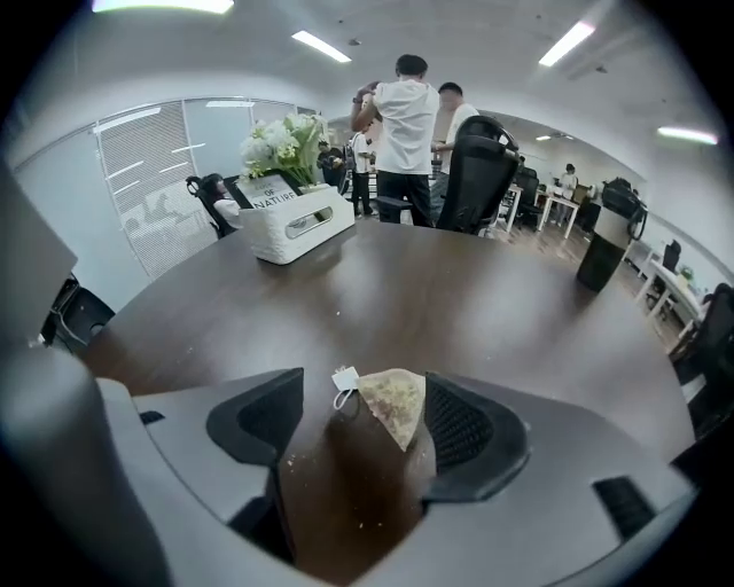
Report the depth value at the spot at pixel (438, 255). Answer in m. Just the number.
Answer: 0.299
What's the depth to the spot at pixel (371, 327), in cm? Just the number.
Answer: 18.3
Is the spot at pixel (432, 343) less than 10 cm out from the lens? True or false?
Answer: False.
